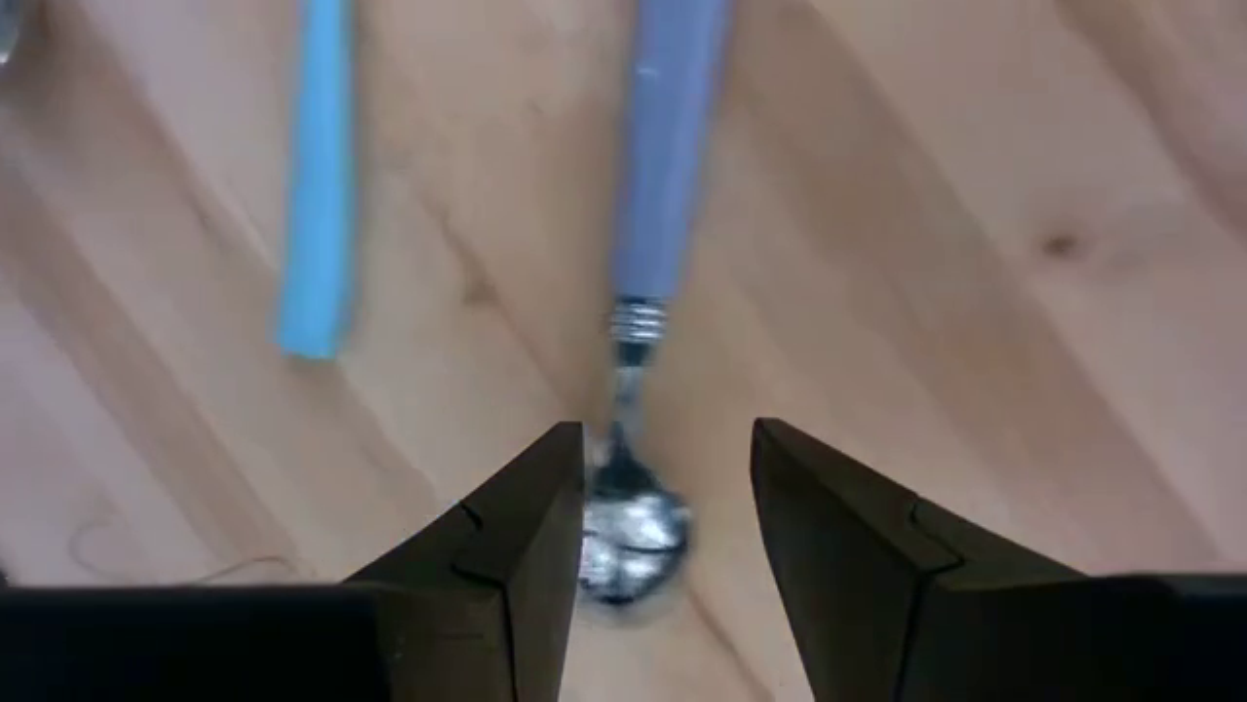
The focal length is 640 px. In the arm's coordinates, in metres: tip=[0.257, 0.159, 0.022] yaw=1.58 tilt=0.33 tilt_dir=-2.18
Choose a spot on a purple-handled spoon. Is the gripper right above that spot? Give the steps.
Purple-handled spoon: at (663, 158)
Going straight down, the gripper lands at: (707, 414)
Offset right in the picture ≈ -0.008 m
Offset up in the picture ≈ 0.052 m
Picture right, in the arm's axes = (cos(yaw), sin(yaw)) = (cos(1.58), sin(1.58)) = (-0.009, 1.000)
Picture up, in the arm's axes = (-sin(yaw), cos(yaw)) = (-1.000, -0.009)
Move = offset right × picture right + offset up × picture up = -0.008 × (-0.009, 1.000) + 0.052 × (-1.000, -0.009) = (-0.052, -0.008) m
New position = tip + move = (0.257, 0.159) + (-0.052, -0.008) = (0.205, 0.151) m
Distance to move = √((-0.052)² + (-0.008)²) = 0.053 m
Lined up (within 0.02 m)? 0.053 ≥ 0.02, so no
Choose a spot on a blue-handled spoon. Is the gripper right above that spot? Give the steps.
Blue-handled spoon: at (318, 176)
Going straight down, the gripper lands at: (707, 414)
Offset right in the picture ≈ -0.085 m
Offset up in the picture ≈ 0.051 m
Picture right, in the arm's axes = (cos(yaw), sin(yaw)) = (cos(1.58), sin(1.58)) = (-0.009, 1.000)
Picture up, in the arm's axes = (-sin(yaw), cos(yaw)) = (-1.000, -0.009)
Move = offset right × picture right + offset up × picture up = -0.085 × (-0.009, 1.000) + 0.051 × (-1.000, -0.009) = (-0.050, -0.085) m
New position = tip + move = (0.257, 0.159) + (-0.050, -0.085) = (0.207, 0.074) m
Distance to move = √((-0.050)² + (-0.085)²) = 0.099 m
Lined up (within 0.02 m)? 0.099 ≥ 0.02, so no
